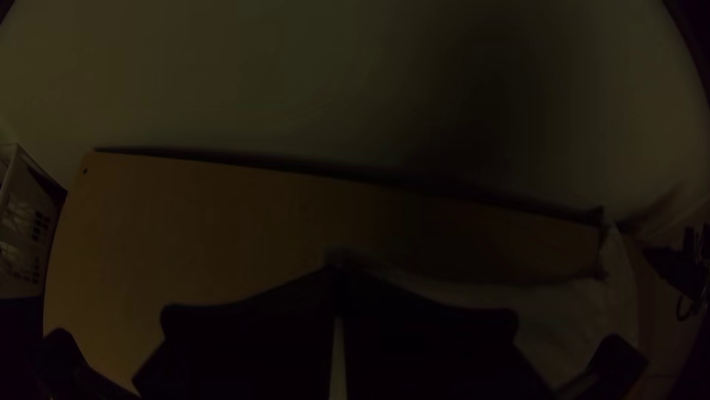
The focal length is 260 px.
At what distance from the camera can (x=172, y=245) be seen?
17.6cm

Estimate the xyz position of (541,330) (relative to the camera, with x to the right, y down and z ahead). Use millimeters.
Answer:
(210, 132, 176)

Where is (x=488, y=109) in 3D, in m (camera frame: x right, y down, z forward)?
(0.104, -0.065, 0.148)

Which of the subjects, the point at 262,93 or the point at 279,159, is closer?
the point at 262,93

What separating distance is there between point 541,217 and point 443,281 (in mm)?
164

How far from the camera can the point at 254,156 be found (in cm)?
22.4

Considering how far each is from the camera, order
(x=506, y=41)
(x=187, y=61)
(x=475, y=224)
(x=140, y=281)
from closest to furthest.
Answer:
(x=506, y=41) < (x=187, y=61) < (x=140, y=281) < (x=475, y=224)

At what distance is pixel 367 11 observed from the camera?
0.330ft

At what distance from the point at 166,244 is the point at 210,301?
2.49 inches

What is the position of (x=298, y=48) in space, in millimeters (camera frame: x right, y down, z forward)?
(-23, -87, 124)

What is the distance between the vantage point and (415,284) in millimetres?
187

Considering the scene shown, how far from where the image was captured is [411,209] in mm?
215

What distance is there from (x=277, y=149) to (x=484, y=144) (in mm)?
176

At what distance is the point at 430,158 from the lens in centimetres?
20.7

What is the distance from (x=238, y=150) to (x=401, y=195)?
0.151 meters

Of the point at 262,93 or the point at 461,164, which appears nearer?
the point at 262,93

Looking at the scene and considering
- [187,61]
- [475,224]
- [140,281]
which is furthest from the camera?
[475,224]

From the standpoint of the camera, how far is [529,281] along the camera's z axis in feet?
0.645

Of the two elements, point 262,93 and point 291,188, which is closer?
point 262,93

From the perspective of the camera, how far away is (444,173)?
225 mm

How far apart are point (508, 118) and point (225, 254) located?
23.7 cm

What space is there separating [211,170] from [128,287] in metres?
0.133

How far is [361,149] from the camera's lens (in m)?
0.206
